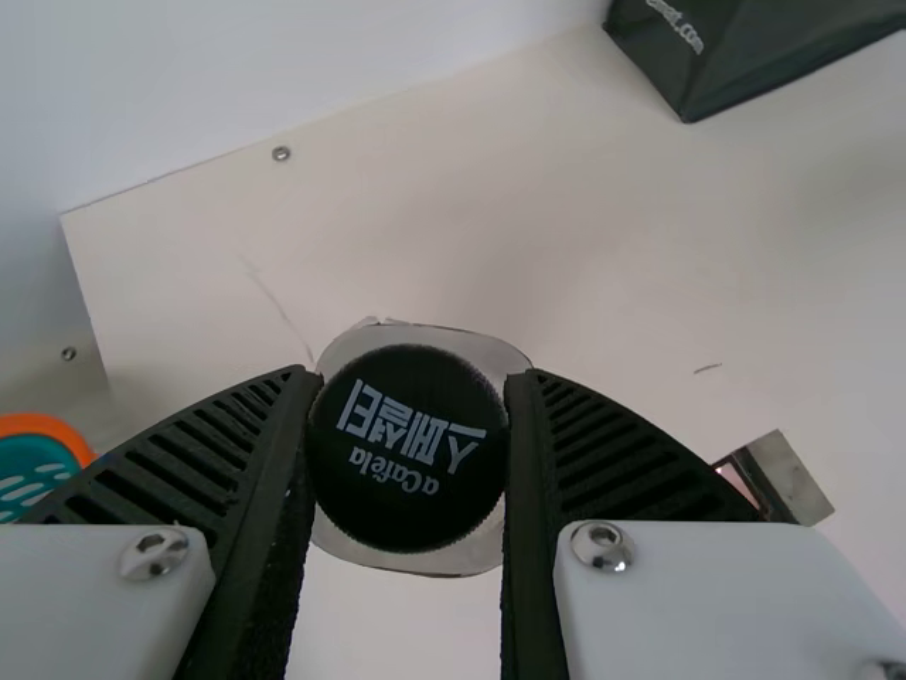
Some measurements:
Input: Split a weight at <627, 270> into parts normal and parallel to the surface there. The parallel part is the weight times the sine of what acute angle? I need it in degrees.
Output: 0 deg
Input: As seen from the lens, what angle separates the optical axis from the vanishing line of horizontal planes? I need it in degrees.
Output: 69 deg
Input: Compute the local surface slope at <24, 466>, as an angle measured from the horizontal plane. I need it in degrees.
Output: 83 deg
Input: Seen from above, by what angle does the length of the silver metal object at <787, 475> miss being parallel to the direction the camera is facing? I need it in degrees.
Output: 32 deg
